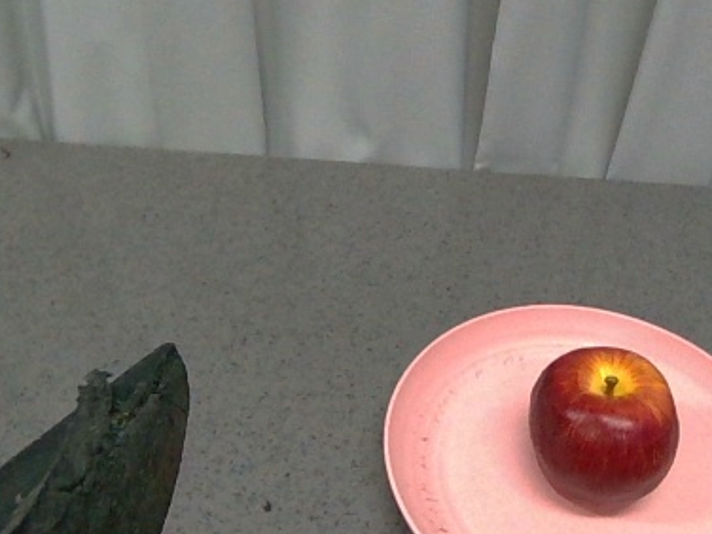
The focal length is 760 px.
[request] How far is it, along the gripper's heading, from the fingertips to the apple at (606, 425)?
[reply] 192 millimetres.
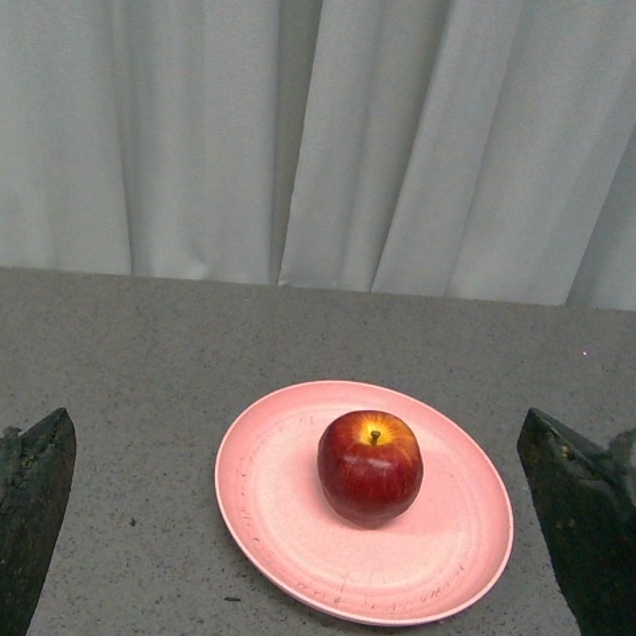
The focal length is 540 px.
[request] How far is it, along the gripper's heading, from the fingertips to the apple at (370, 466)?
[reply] 191 millimetres.
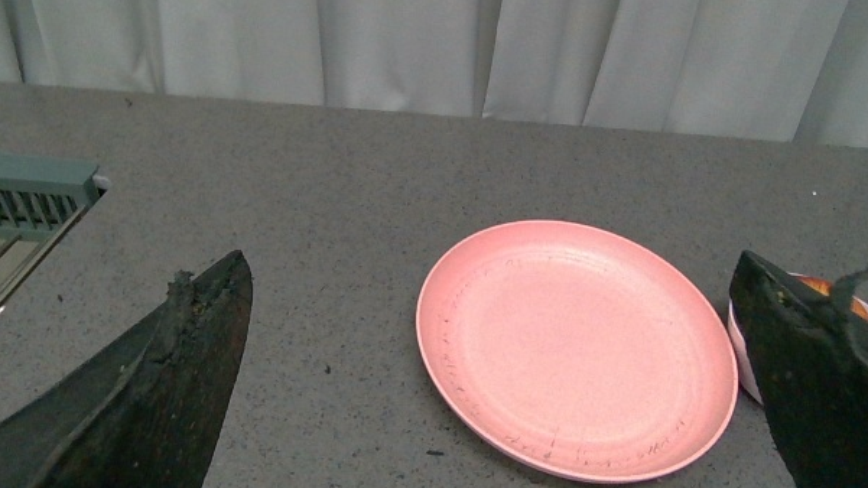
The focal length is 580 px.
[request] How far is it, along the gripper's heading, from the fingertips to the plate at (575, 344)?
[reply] 223 millimetres.
